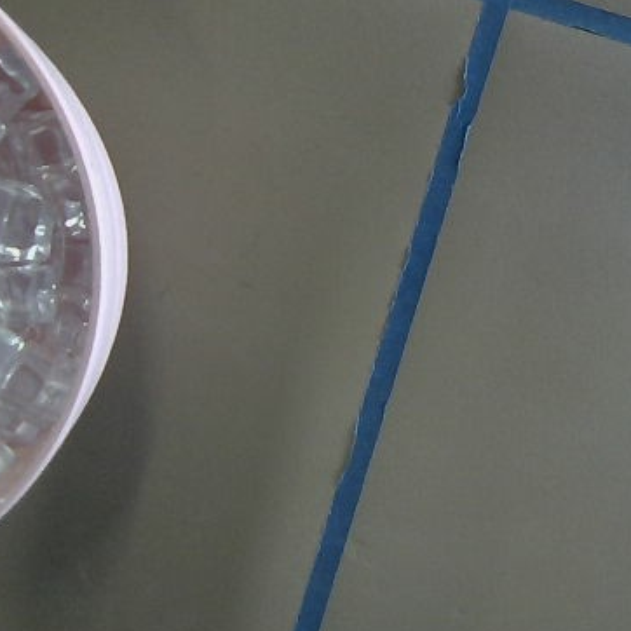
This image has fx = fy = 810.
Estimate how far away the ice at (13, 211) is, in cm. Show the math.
Actual size ≈ 2.5 cm
Edges: (5, 259), (19, 183)
Size in the image = √((19 - 5)² + (259 - 183)²) = 77 px
Distance from the camera = focal length × actual size / size in the image = 810 × 2.5 / 77 = 26.3 cm
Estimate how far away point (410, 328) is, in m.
0.32
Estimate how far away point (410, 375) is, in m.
0.32
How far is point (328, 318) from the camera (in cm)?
32.0
